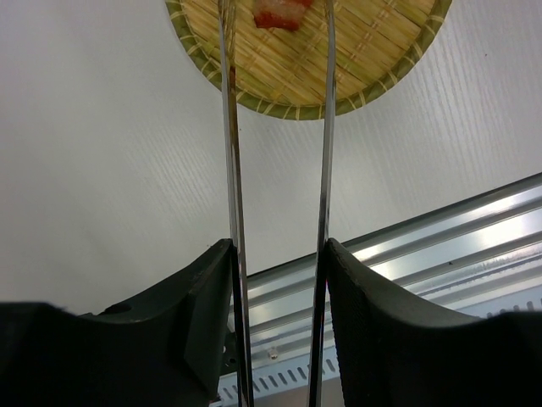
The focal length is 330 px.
nearest to cam (the round woven plate seen at (381, 51)|the point at (383, 138)):
the round woven plate seen at (381, 51)
camera-to-point at (511, 167) distance:
245 millimetres
camera-to-point at (27, 182) distance:
291 millimetres
direct distance the round woven plate seen at (381, 51)–the point at (505, 196):
150 millimetres
the point at (419, 170) depth estimate:
253 millimetres
closer to viewer the point at (505, 196) vs the point at (387, 41):
the point at (387, 41)
distance between the point at (387, 41) and the point at (27, 182):
316 millimetres
